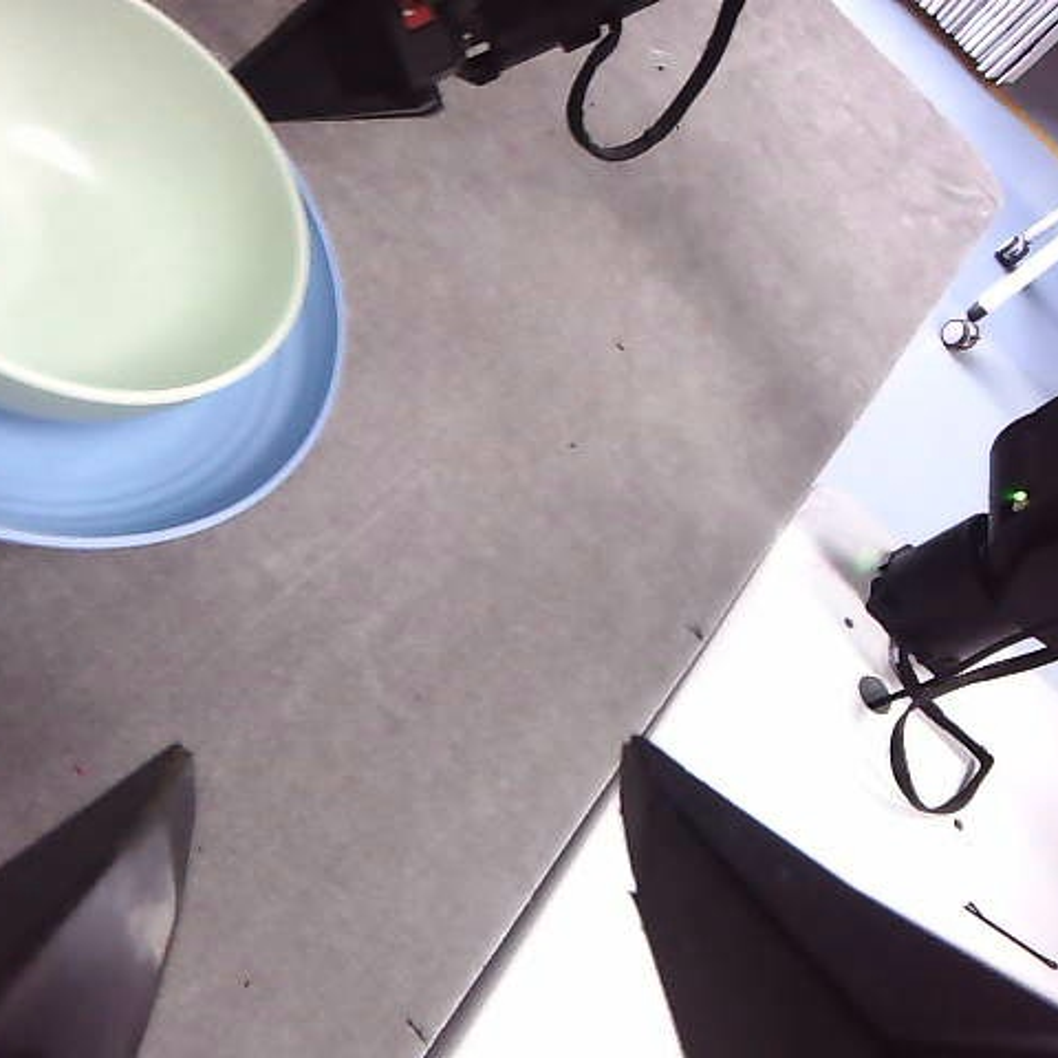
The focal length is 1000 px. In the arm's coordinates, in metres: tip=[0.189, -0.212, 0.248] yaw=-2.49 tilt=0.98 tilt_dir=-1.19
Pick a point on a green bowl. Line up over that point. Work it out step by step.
Green bowl: at (40, 201)
Going straight down, the gripper lands at: (138, 1010)
Error right in the picture ≈ -0.078 m
Error up in the picture ≈ 0.234 m
Picture right, in the arm's axes = (cos(yaw), sin(yaw)) = (cos(-2.49), sin(-2.49)) = (-0.795, -0.606)
Picture up, in the arm's axes = (-sin(yaw), cos(yaw)) = (0.606, -0.795)
Move = error right × picture right + error up × picture up = -0.078 × (-0.795, -0.606) + 0.234 × (0.606, -0.795) = (0.204, -0.139) m
Goal = tip + move = (0.189, -0.212) + (0.204, -0.139) = (0.393, -0.351) m
Distance to move = √(0.204² + (-0.139)²) = 0.247 m
Lined up before the move (within 0.02 m)? 0.247 ≥ 0.02, so no
